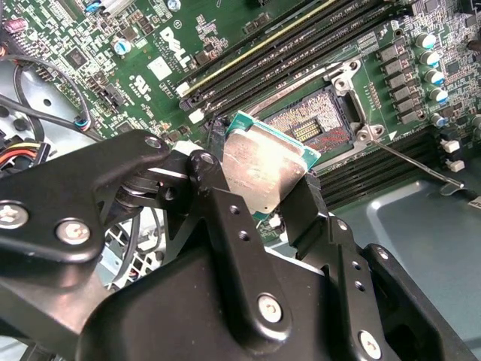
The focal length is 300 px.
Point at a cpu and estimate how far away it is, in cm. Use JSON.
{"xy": [264, 159], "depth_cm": 14.5}
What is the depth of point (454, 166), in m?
0.22
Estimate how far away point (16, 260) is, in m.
0.06
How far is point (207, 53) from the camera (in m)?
0.20
